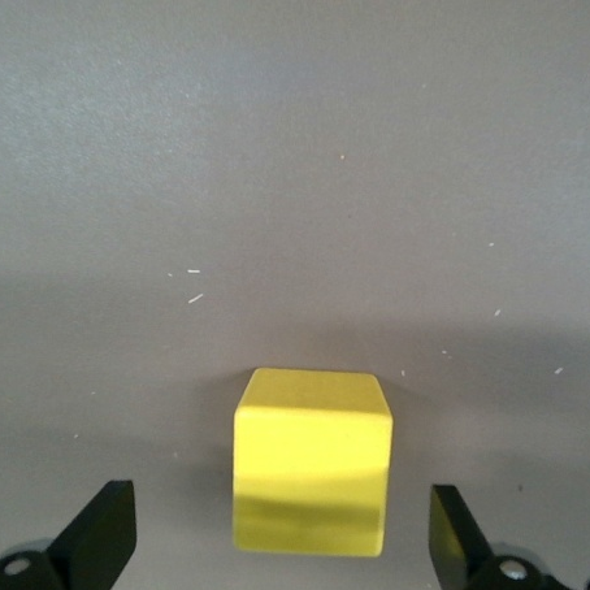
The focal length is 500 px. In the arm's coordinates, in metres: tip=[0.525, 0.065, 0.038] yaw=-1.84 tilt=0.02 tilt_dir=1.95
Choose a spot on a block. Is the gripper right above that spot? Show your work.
Block: at (313, 460)
Going straight down, the gripper lands at: (287, 496)
Error right in the picture ≈ 0.008 m
Error up in the picture ≈ 0.015 m
Picture right, in the arm's axes = (cos(yaw), sin(yaw)) = (cos(-1.84), sin(-1.84)) = (-0.266, -0.964)
Picture up, in the arm's axes = (-sin(yaw), cos(yaw)) = (0.964, -0.266)
Move = error right * picture right + error up * picture up = 0.008 * (-0.266, -0.964) + 0.015 * (0.964, -0.266) = (0.012, -0.012) m
New position = tip + move = (0.525, 0.065) + (0.012, -0.012) = (0.537, 0.053) m
Distance to move = sqrt(0.012^2 + (-0.012)^2) = 0.017 m
Lined up (within 0.02 m)? 0.017 < 0.02, so yes
